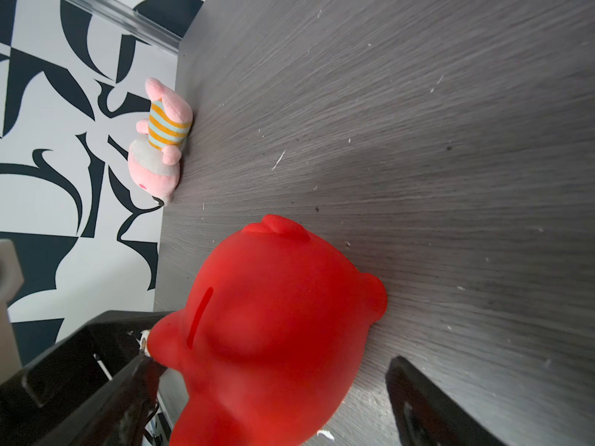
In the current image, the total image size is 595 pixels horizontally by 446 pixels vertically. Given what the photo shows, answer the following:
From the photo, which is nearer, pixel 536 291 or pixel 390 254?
pixel 536 291

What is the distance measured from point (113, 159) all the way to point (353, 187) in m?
0.60

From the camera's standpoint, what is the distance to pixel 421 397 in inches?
2.94

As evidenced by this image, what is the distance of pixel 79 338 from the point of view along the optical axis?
161 millimetres

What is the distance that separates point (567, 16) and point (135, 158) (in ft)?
1.70

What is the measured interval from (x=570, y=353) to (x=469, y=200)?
0.07 meters

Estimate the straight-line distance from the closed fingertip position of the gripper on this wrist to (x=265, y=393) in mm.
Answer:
15

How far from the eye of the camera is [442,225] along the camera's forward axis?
0.446 ft

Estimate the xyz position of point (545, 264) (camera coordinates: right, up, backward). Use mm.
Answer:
(99, -15, -107)

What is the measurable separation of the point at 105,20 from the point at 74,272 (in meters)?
0.51

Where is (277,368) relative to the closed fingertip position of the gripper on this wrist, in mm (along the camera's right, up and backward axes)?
(-3, -4, -6)

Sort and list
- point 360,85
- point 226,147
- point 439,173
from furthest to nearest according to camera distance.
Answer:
point 226,147
point 360,85
point 439,173

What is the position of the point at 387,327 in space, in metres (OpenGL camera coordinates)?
(0.053, -0.059, -0.152)

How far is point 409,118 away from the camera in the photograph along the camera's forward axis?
0.510 feet

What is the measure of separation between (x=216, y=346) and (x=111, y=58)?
0.69 meters

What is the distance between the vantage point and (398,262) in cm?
15.2

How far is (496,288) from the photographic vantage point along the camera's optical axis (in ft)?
0.39

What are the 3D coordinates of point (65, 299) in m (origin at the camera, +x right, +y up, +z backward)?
(-0.507, -0.156, -0.512)

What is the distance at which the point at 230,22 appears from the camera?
38.3cm

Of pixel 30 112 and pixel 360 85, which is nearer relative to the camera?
pixel 360 85

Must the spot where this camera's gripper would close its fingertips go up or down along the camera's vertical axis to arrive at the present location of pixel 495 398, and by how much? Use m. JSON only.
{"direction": "down", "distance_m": 0.020}

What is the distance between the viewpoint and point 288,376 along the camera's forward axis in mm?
102

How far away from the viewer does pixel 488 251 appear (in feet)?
0.40

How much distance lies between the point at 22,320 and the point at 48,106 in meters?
0.41

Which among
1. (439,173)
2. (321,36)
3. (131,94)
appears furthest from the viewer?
(131,94)

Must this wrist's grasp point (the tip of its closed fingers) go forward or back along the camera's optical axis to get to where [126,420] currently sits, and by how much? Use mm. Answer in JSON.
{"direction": "back", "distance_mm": 20}

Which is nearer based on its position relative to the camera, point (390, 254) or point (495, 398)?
point (495, 398)
